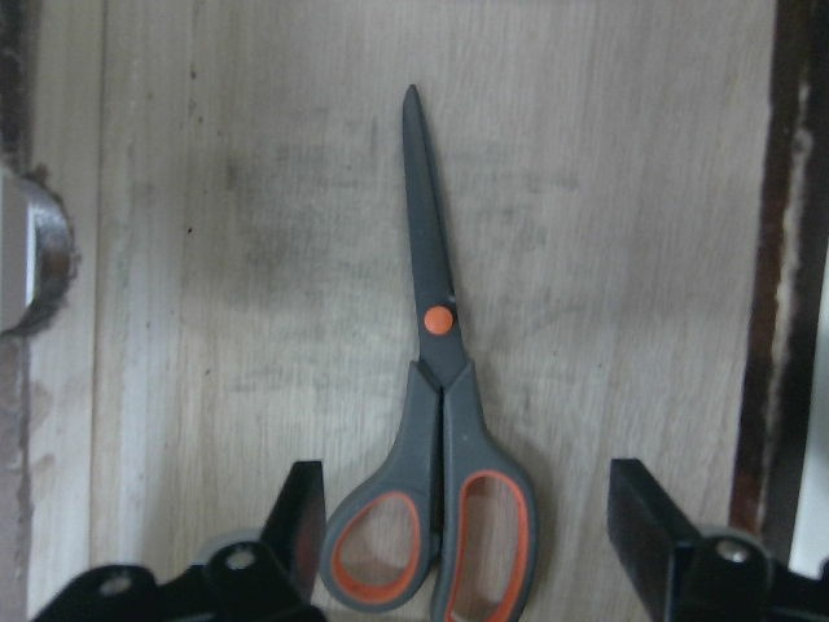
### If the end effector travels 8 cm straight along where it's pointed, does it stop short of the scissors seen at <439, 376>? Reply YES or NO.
NO

